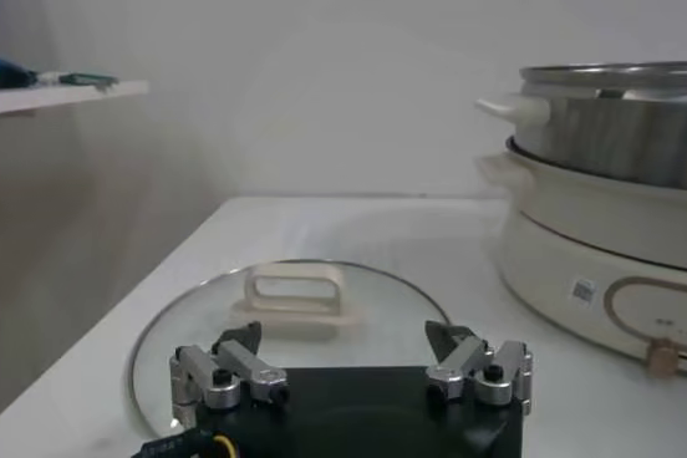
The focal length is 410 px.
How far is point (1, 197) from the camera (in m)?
0.846
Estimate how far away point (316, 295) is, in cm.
37.6
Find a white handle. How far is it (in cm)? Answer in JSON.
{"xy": [523, 110], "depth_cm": 34.0}
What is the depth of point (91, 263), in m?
0.882
